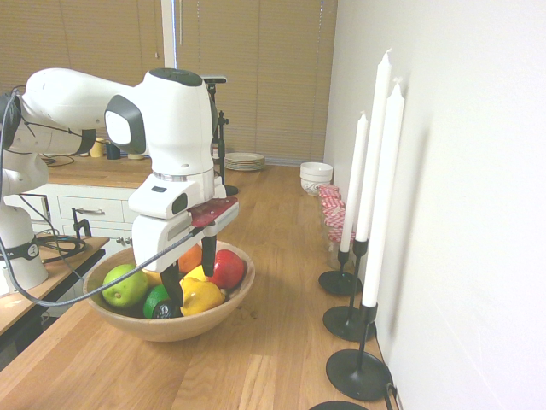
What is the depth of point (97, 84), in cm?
60.7
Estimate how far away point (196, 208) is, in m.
0.492
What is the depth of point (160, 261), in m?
0.454
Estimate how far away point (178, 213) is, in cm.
45.6
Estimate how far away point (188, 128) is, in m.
0.430
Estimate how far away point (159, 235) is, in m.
0.432
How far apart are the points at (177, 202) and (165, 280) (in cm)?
14.3
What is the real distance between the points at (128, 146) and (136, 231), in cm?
12.1
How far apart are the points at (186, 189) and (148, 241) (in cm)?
8.3
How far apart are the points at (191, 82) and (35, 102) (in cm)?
37.3
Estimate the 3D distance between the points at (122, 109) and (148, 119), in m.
0.046
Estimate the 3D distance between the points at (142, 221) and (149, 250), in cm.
3.9
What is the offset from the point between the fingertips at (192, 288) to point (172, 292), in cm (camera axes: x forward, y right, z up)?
-5.6, -1.7, 0.7
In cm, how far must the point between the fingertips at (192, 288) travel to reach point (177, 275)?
7.6
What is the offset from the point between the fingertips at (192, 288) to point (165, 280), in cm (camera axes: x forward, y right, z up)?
-6.6, -2.4, 2.8
